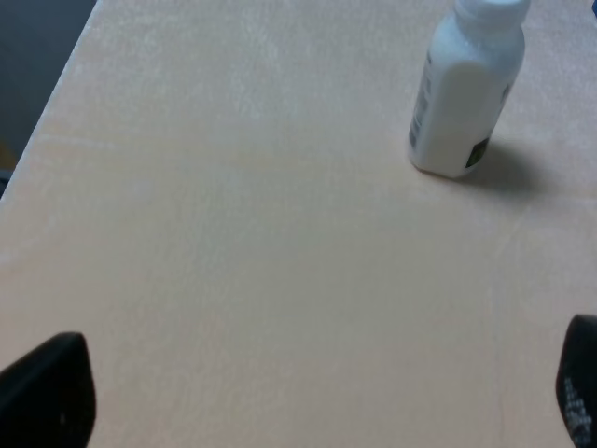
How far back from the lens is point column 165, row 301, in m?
Around 0.351m.
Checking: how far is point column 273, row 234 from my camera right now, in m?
I'd say 0.382m.
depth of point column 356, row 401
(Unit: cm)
I'd say 31.2cm.
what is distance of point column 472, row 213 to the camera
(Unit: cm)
39.2cm, roughly.
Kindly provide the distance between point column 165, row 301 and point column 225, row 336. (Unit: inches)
I get 1.8in.
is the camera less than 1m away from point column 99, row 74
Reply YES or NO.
YES
